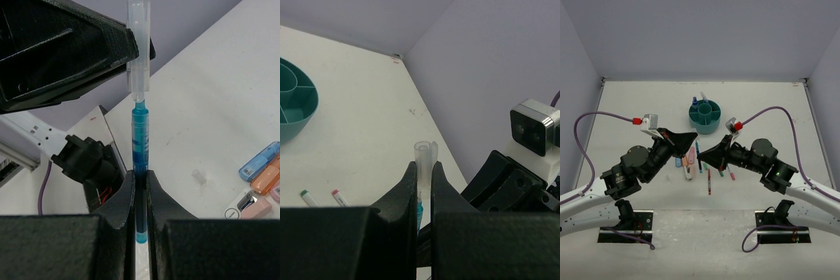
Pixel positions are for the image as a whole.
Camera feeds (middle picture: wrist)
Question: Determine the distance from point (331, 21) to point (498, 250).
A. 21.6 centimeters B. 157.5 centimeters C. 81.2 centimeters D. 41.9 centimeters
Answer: C. 81.2 centimeters

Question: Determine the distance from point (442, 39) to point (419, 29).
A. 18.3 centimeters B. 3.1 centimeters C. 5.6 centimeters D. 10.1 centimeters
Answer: D. 10.1 centimeters

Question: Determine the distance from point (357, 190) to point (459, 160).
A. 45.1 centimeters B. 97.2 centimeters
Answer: A. 45.1 centimeters

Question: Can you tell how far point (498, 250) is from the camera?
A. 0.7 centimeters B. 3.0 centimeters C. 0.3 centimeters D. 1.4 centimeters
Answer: B. 3.0 centimeters

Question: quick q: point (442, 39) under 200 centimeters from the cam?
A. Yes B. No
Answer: A. Yes

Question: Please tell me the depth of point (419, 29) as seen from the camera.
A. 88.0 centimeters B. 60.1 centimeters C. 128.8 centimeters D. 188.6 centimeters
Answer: A. 88.0 centimeters

